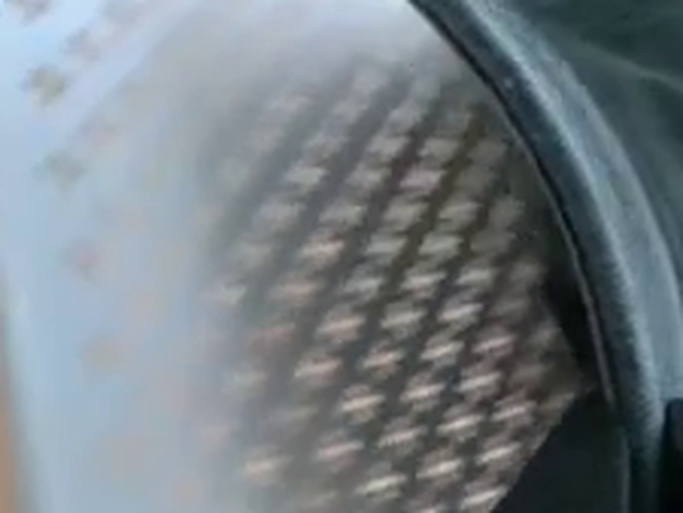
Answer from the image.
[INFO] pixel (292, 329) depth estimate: 8 inches
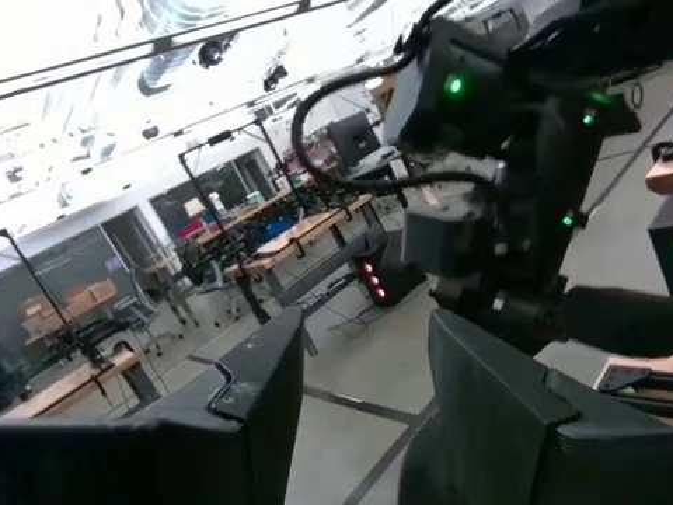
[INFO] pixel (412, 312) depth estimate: 135 inches
